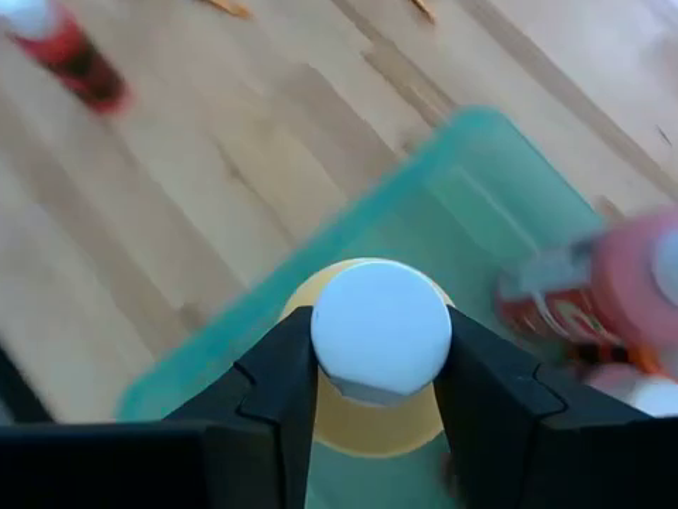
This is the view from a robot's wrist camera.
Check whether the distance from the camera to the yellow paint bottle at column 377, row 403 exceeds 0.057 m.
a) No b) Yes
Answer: b)
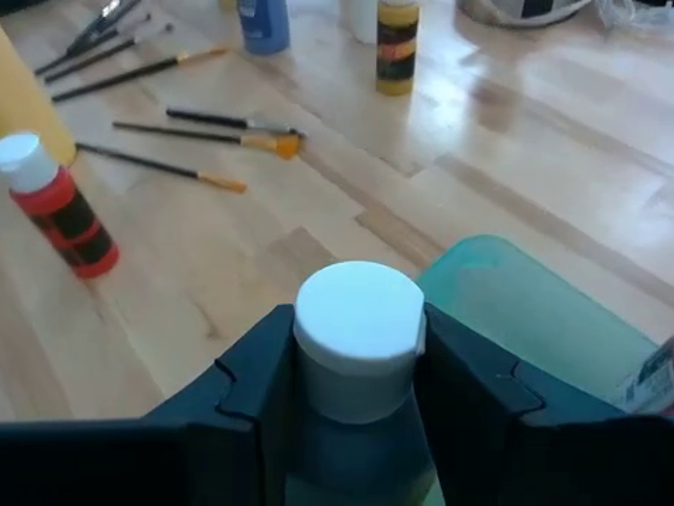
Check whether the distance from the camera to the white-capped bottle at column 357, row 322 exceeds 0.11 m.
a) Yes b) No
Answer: b)
